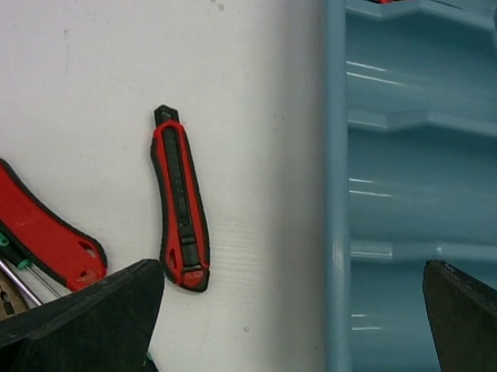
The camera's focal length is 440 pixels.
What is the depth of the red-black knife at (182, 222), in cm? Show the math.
Real size ≈ 15.4 cm
Edges: (171, 109), (189, 290)
Size in the image = √((189 - 171)² + (290 - 109)²) = 182 px
Depth = focal length · real size / size in the image = 440 · 15.4 / 182 = 37.2 cm
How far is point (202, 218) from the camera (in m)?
0.35
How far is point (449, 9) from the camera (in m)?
0.42
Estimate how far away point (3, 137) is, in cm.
33.1
